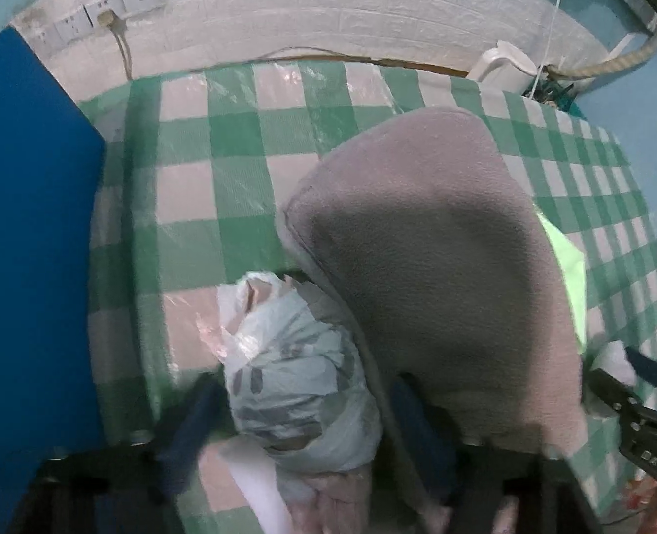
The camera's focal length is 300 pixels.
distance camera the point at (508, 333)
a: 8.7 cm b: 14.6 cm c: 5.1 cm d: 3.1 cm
a
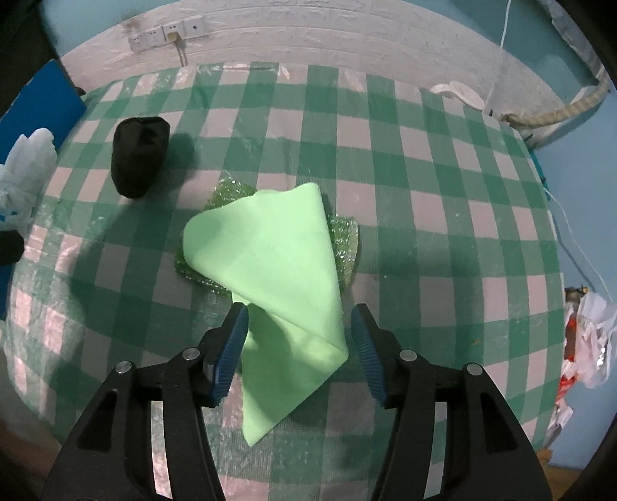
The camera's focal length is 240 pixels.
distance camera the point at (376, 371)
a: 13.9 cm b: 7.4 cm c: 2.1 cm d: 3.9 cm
b
